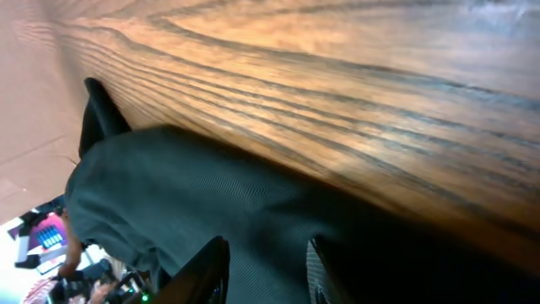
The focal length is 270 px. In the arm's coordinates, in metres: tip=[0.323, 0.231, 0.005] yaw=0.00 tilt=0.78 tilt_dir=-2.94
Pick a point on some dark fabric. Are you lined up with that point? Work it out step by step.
Dark fabric: pixel (167, 189)
Going straight down, the gripper lands at: (277, 242)
Error right in the picture ≈ -0.065 m
Error up in the picture ≈ -0.008 m (as if seen from straight overhead; perspective puts the point's pixel above the landing spot)
Picture right, in the arm's axes = (cos(yaw), sin(yaw)) = (cos(0.00), sin(0.00)) = (1.000, 0.000)
Picture up, in the arm's axes = (-sin(yaw), cos(yaw)) = (0.000, 1.000)
Move = error right * picture right + error up * picture up = -0.065 * (1.000, 0.000) + (-0.008) * (0.000, 1.000) = (-0.065, -0.008) m
Target = tip + move = (0.323, 0.231) + (-0.065, -0.008) = (0.258, 0.223) m
Length of the move = sqrt((-0.065)^2 + (-0.008)^2) = 0.065 m
Lined up (within 0.02 m)? 0.065 >= 0.02, so no
